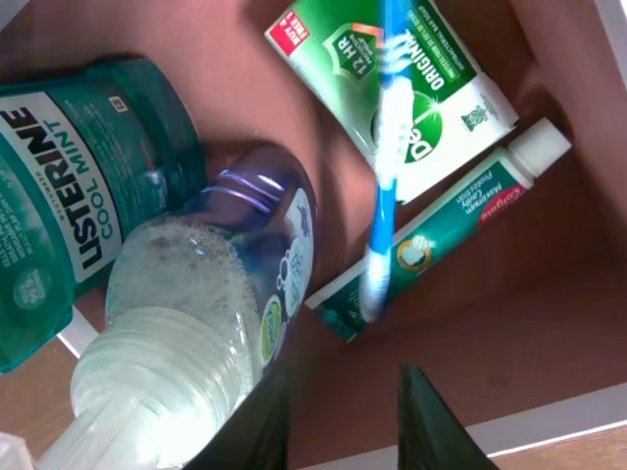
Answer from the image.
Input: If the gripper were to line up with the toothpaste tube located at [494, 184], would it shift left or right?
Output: Right.
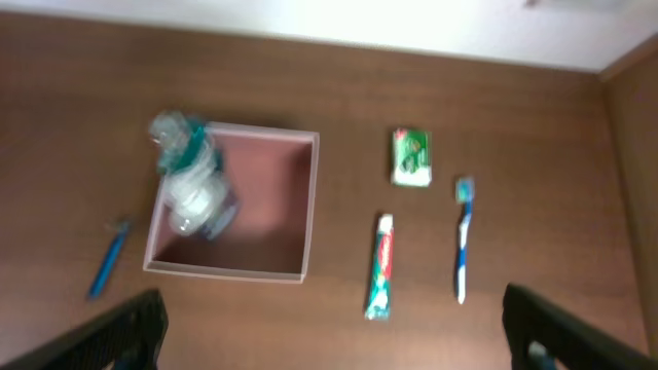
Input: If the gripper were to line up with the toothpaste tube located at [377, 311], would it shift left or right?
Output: Right.
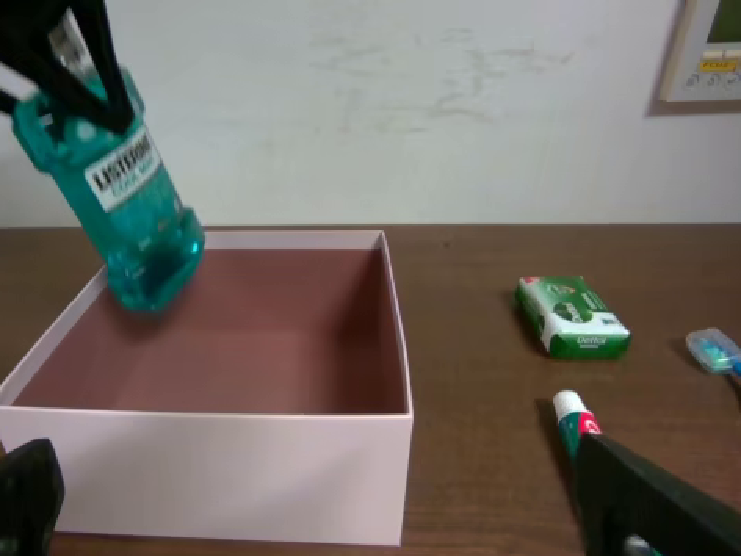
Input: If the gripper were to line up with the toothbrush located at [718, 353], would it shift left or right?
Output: Right.
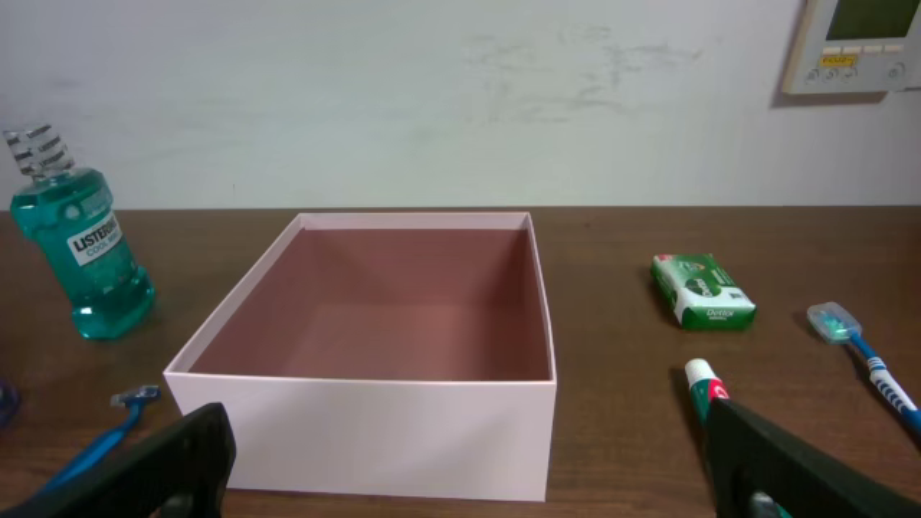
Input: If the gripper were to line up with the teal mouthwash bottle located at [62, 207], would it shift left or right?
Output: Left.
